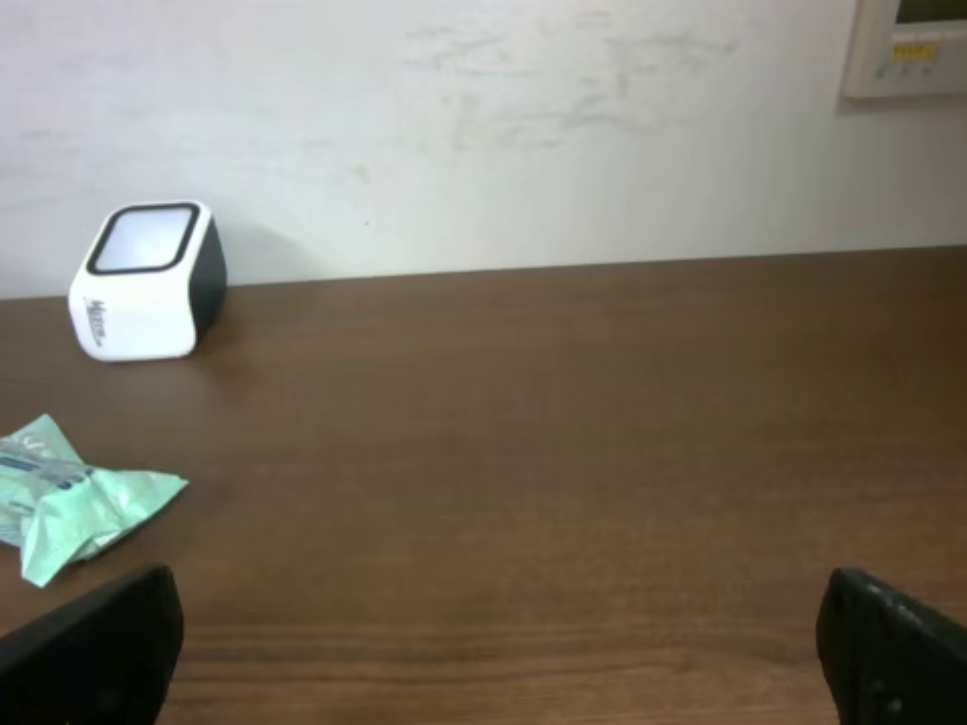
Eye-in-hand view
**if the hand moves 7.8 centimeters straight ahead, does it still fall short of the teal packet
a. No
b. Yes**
b.

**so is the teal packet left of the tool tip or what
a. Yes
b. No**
a.

